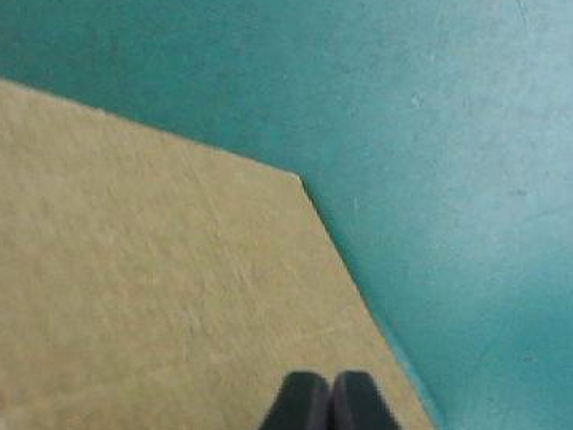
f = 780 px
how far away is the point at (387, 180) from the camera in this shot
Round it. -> About 27 cm
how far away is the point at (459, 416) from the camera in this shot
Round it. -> About 26 cm
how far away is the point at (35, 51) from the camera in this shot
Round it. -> About 33 cm
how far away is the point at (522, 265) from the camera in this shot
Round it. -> About 26 cm
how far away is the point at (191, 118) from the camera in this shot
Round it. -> About 30 cm
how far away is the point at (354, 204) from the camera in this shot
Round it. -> About 28 cm
